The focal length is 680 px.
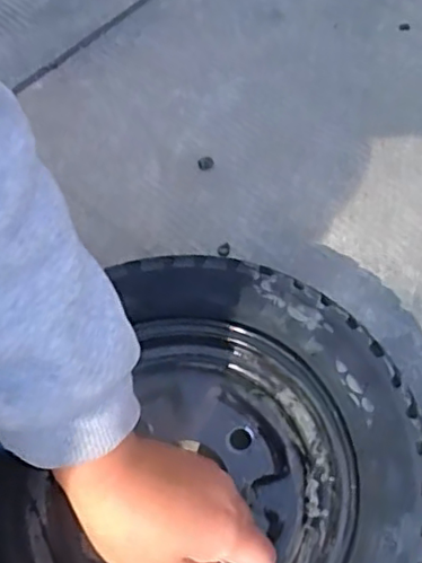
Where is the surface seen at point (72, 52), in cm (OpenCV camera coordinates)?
(-13.3, -22.5, 69.2)

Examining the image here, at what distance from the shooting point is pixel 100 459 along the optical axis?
346 mm

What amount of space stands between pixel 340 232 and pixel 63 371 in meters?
0.332

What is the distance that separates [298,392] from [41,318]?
20.9 centimetres

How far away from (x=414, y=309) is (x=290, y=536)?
218 millimetres

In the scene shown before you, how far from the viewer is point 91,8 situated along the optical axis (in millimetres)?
714

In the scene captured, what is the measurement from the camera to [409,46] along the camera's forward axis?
68.4 centimetres

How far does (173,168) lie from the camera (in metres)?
0.613

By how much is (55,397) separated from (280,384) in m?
0.191

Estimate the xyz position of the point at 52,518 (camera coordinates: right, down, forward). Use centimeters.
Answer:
(-9.8, 14.9, 43.5)

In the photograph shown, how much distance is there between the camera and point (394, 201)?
23.34 inches

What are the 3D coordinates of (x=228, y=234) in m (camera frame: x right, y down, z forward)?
(0.017, -0.040, 0.580)

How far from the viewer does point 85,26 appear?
27.78 inches

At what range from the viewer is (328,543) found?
40.4cm

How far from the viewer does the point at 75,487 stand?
0.351m

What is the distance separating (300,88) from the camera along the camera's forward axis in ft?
2.153
